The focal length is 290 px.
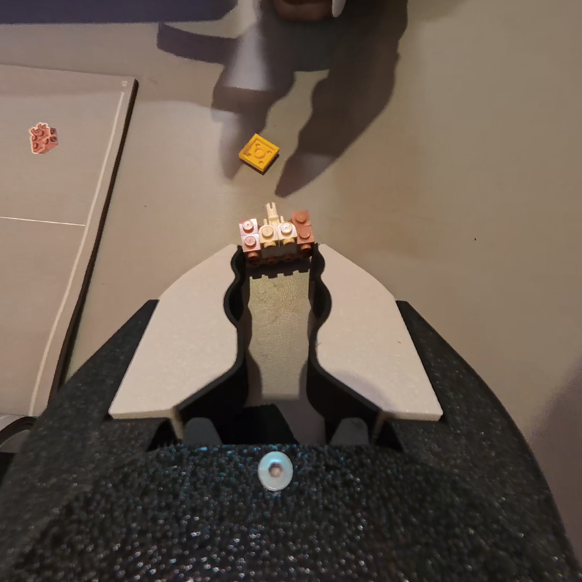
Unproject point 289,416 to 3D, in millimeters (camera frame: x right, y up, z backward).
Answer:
(-1, -56, -136)

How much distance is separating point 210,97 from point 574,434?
0.26 metres

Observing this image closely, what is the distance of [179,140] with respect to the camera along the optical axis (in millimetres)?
157

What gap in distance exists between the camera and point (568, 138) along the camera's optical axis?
17.5cm

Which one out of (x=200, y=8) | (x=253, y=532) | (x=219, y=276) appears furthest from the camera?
(x=200, y=8)

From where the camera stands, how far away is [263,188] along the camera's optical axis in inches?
6.13

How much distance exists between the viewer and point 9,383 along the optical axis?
12.4 centimetres

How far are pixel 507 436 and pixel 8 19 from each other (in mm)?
310

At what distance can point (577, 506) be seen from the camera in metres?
0.14

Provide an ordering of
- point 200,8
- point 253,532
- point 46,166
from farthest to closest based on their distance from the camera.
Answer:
point 200,8
point 46,166
point 253,532

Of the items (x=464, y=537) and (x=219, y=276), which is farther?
(x=219, y=276)

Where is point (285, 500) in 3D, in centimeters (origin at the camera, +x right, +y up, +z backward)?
(-0.1, -3.2, -4.8)

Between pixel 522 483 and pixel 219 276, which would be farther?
pixel 219 276

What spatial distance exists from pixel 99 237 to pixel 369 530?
160mm

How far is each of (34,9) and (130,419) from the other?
261 mm

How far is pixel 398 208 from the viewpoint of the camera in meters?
0.16

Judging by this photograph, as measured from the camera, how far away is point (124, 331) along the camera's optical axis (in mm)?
80

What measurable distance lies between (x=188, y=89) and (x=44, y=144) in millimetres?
84

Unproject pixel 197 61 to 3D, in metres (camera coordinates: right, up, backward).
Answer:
(-0.058, 0.141, -0.167)

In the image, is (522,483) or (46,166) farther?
(46,166)

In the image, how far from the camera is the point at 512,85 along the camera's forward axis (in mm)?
180

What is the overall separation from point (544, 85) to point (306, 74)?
151 mm

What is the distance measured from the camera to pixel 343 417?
0.07 meters
